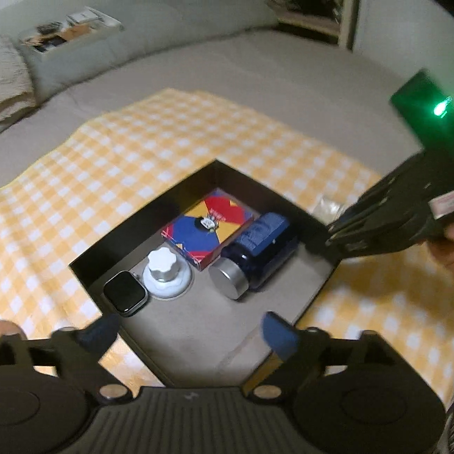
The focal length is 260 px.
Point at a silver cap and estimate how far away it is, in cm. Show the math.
Location: (228, 278)
Opposite edges: (214, 262), (242, 293)
Span in pixels = sqrt((242 - 214)^2 + (293 - 262)^2) = 42 px
Real span ≈ 3.9 cm
Depth = focal length * real span / span in pixels = 260 * 3.9 / 42 = 24.1 cm
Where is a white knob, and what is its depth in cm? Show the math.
Location: (162, 264)
Opposite edges: (158, 249), (168, 281)
Span in pixels = sqrt((168 - 158)^2 + (281 - 249)^2) = 34 px
Real span ≈ 3.3 cm
Depth = focal length * real span / span in pixels = 260 * 3.3 / 34 = 25.2 cm
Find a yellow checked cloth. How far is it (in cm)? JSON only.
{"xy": [3, 265], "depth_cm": 30.1}
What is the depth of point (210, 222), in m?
0.29
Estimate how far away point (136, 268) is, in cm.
28.8
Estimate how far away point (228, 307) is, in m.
0.26
